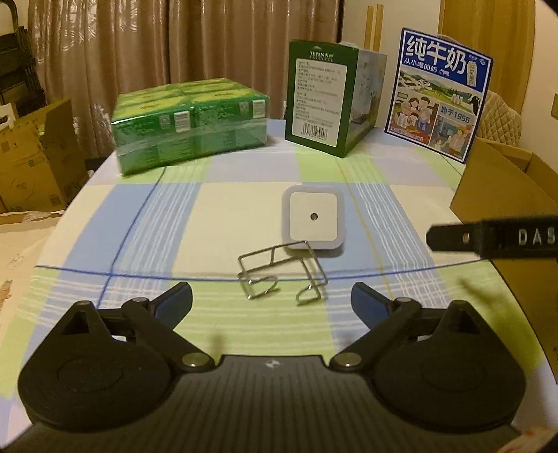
Is distance camera to the spot at (87, 241) smaller than 0.4 metres? -> yes
Looking at this photo, what's the depth of the spot at (115, 229) in metres? Number only. -> 0.282
In three-dimensional space, how far apart are the spot at (115, 229) and the spot at (87, 241) in metres? Number only. -> 0.043
